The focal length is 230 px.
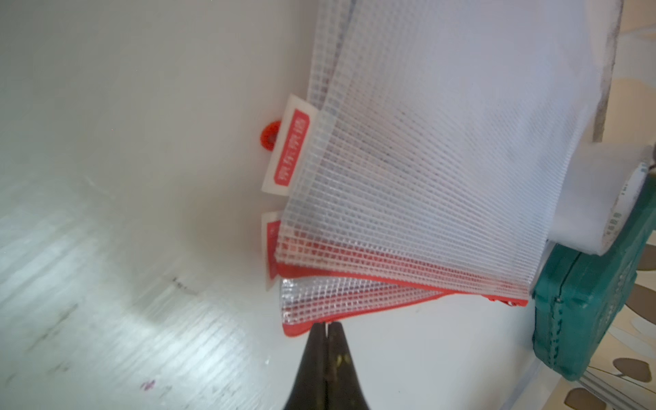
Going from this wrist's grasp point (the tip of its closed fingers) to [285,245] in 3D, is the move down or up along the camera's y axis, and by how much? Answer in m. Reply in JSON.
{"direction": "up", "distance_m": 0.034}

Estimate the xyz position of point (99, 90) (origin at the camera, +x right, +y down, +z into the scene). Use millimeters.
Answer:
(-61, -28, 61)

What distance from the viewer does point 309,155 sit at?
91mm

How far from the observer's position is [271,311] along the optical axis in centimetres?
10.9

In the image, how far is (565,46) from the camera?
156 millimetres

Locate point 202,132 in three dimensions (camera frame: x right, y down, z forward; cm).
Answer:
(-4.1, -2.2, 7.5)

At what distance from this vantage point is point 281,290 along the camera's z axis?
0.107 metres

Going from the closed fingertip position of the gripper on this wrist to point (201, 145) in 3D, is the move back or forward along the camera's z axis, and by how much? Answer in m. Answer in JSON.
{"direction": "back", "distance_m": 0.020}

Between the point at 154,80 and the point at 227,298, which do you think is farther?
the point at 227,298

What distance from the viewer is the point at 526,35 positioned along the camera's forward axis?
129 millimetres

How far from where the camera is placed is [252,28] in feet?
0.240

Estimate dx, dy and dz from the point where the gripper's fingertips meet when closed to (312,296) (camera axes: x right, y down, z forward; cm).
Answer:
(-0.7, -0.8, 1.6)

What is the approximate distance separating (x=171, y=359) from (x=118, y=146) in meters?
0.078

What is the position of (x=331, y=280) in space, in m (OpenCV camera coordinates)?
(0.002, 0.036, 0.114)

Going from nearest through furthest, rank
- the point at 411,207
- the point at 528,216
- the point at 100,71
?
the point at 100,71 → the point at 411,207 → the point at 528,216

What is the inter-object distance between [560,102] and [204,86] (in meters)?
0.242

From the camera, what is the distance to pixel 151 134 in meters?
0.069

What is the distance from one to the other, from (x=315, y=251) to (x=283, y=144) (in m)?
0.046

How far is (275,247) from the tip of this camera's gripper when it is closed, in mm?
40

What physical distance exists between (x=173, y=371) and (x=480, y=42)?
197mm

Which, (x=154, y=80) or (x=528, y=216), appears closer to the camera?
(x=154, y=80)

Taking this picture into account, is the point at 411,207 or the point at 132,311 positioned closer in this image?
the point at 132,311

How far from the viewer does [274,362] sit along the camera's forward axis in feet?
0.387

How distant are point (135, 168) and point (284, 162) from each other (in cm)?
4.6

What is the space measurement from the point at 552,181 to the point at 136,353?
0.307 meters

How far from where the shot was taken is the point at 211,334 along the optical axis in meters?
0.097

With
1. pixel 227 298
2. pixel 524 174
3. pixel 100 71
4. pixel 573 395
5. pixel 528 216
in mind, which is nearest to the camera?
pixel 100 71
